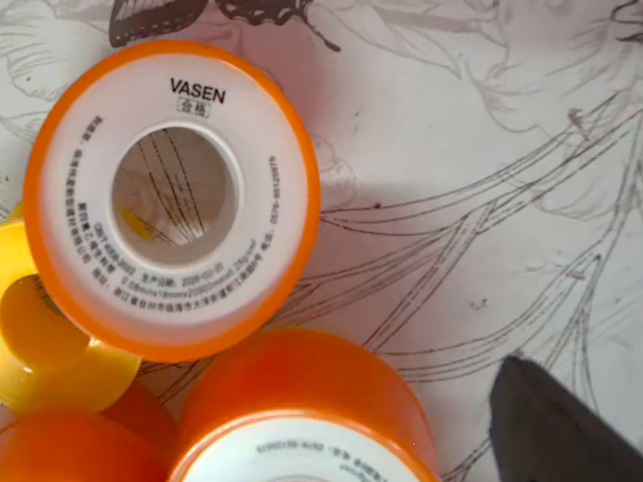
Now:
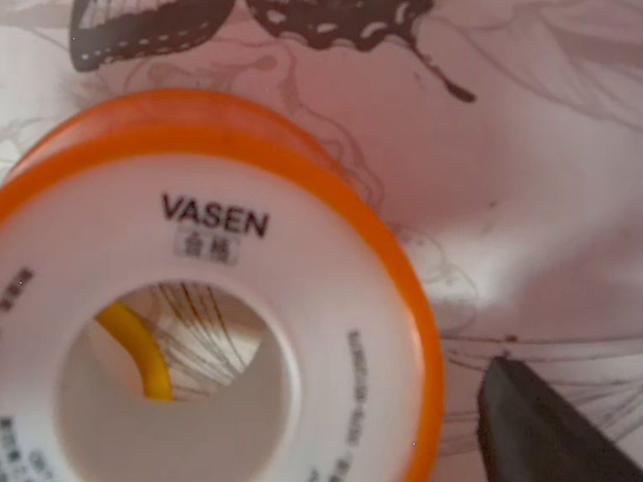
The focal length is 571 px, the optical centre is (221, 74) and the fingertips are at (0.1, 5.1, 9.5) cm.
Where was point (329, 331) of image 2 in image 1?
[259, 157]
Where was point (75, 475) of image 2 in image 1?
[120, 238]
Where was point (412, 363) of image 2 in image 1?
[304, 172]
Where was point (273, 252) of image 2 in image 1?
[228, 111]
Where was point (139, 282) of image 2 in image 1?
[156, 127]
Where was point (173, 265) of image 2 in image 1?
[175, 117]
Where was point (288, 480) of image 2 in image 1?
[238, 246]
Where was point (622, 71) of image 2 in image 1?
[412, 29]
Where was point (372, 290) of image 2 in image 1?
[282, 133]
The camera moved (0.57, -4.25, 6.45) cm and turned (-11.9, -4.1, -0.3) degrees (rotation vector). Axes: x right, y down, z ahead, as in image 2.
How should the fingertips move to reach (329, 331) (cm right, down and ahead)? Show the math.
Same point in image 1: (259, 157)
Lens distortion: small
Corrected for the turn = (259, 157) rotated by (11.9, 4.1, 0.3) degrees = (300, 38)
Parallax in y = 38 − 331 = -293 px
Pixels from centre = 38 − 74 = -36 px
Depth = (focal length × move down − pixels from centre × move ahead) / parallax = (571 × (-4.25) − (-36) × 6.45) / (-293) = (-2426.75 − (-232.2)) / (-293) = -2194.55 / (-293) = 7.5 cm
Right of the camera ≈ 1.4 cm
Down from the camera ≈ 3.2 cm
From the fingertips = (right, down, depth) − fingertips = (1.4, 3.2, 7.5) − (0.1, 5.1, 9.5) = (1.3, -1.9, -2.0) cm
Between the fingers? no
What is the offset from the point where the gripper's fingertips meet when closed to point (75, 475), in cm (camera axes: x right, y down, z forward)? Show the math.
Same point in image 1: (120, 238)
Lens distortion: small
Corrected for the turn = (120, 238) rotated by (11.9, 4.1, 0.3) degrees = (164, 114)
Parallax in y = 114 − 475 = -361 px
Pixels from centre = 114 − 74 = 40 px
Depth = (focal length × move down − pixels from centre × move ahead) / parallax = (571 × (-4.25) − 40 × 6.45) / (-361) = (-2426.75 − 258) / (-361) = -2684.75 / (-361) = 7.4 cm
Right of the camera ≈ -1.9 cm
Down from the camera ≈ 4.9 cm
From the fingertips = (right, down, depth) − fingertips = (-1.9, 4.9, 7.4) − (0.1, 5.1, 9.5) = (-2.0, -0.2, -2.1) cm
Between the fingers? maybe
